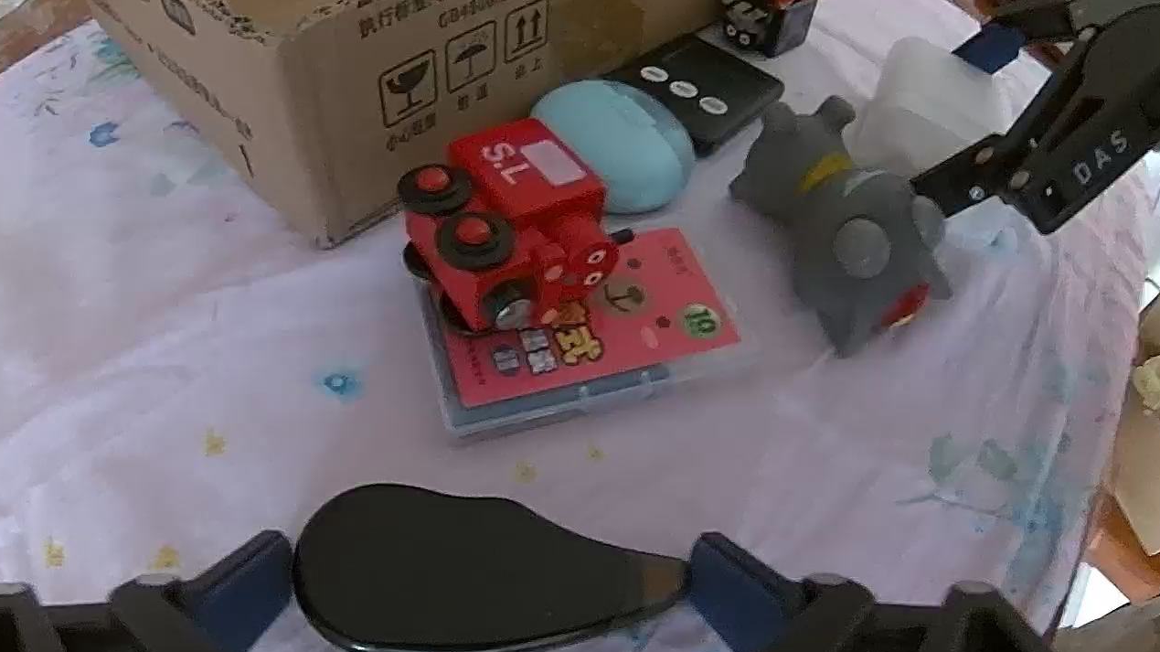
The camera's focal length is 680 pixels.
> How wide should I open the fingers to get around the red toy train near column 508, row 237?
0.049m.
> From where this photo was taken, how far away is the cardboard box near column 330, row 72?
0.154m.
